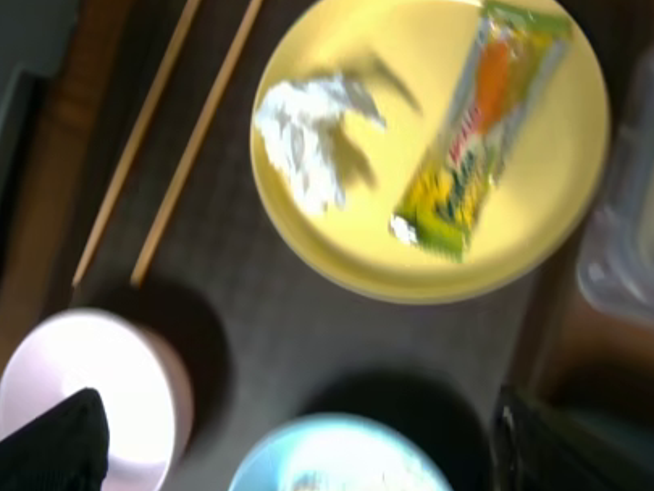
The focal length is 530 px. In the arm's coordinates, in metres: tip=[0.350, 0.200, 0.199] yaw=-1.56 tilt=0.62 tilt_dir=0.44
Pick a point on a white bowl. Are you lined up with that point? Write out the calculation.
White bowl: pixel (84, 351)
Spot straight below the gripper: (397, 350)
Offset right in the picture ≈ -0.192 m
Offset up in the picture ≈ -0.005 m
Picture right, in the arm's axes = (cos(yaw), sin(yaw)) = (cos(-1.56), sin(-1.56)) = (0.011, -1.000)
Picture up, in the arm's axes = (-sin(yaw), cos(yaw)) = (1.000, 0.011)
Move = offset right × picture right + offset up × picture up = -0.192 × (0.011, -1.000) + (-0.005) × (1.000, 0.011) = (-0.007, 0.192) m
Goal = tip + move = (0.350, 0.200) + (-0.007, 0.192) = (0.343, 0.392) m
Distance to move = √((-0.007)² + 0.192²) = 0.192 m
Lined up (within 0.02 m)? 0.192 ≥ 0.02, so no
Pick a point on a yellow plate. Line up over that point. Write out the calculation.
Yellow plate: pixel (388, 31)
Spot straight below the gripper: (397, 350)
Offset right in the picture ≈ -0.001 m
Offset up in the picture ≈ 0.183 m
Picture right, in the arm's axes = (cos(yaw), sin(yaw)) = (cos(-1.56), sin(-1.56)) = (0.011, -1.000)
Picture up, in the arm's axes = (-sin(yaw), cos(yaw)) = (1.000, 0.011)
Move = offset right × picture right + offset up × picture up = -0.001 × (0.011, -1.000) + 0.183 × (1.000, 0.011) = (0.183, 0.003) m
Goal = tip + move = (0.350, 0.200) + (0.183, 0.003) = (0.533, 0.203) m
Distance to move = √(0.183² + 0.003²) = 0.183 m
Lined up to begin with (within 0.02 m)? 0.183 ≥ 0.02, so no
